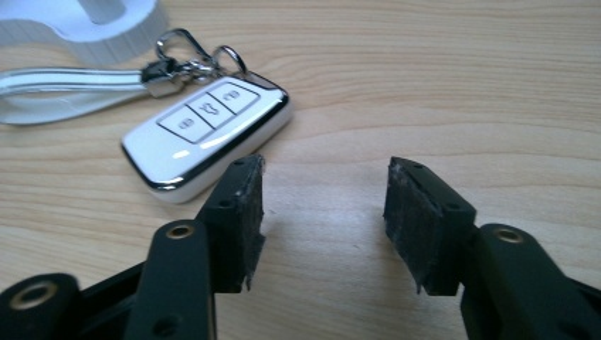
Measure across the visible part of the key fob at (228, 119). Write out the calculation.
True span ≈ 6.4 cm
Edges: (142, 177), (277, 87)
Span in the image = √((277 − 142)² + (177 − 87)²) = 162 px
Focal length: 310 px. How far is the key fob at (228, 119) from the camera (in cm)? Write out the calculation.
Depth = focal length × true span / span in the image = 310 × 6.4 / 162 = 12.2 cm
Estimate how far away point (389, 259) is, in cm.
10.6
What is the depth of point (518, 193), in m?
0.12
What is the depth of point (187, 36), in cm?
16.9
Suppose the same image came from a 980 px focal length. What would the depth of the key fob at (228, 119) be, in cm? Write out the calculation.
Depth = focal length × true span / span in the image = 980 × 6.4 / 162 = 38.7 cm
